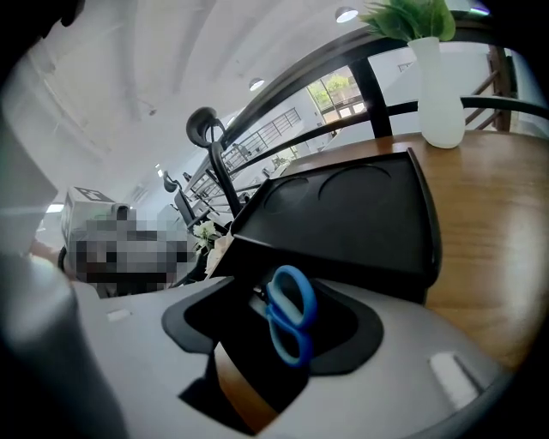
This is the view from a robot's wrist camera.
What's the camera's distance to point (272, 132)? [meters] 5.7 metres.
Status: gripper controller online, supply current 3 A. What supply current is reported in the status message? 3 A
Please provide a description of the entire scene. A wide-angle view shows a gripper close to a pair of scissors with blue handles, beside a black tray on a wooden table. A white vase with green leaves stands on the table near a dark railing. A bright interior with a white ceiling and ceiling lights is visible in the background, and one area on the left is pixelated.
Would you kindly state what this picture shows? The picture shows a gripper at a pair of blue-handled scissors next to a black tray on a wooden table, with a potted or vased green plant nearby.
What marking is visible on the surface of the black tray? Circular outlines
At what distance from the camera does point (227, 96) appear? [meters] 3.7 metres.
